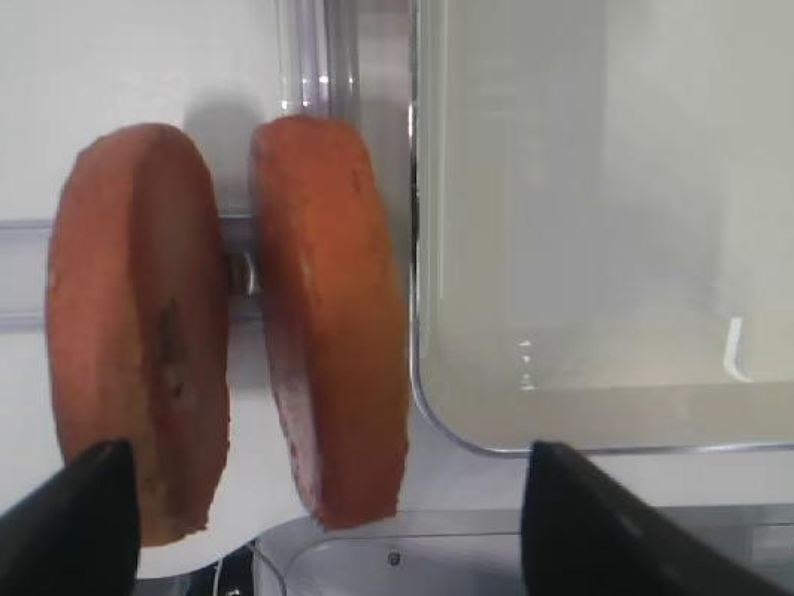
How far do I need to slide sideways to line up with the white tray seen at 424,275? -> 3.0 cm right
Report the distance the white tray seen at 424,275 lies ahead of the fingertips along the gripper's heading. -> 10.3 cm
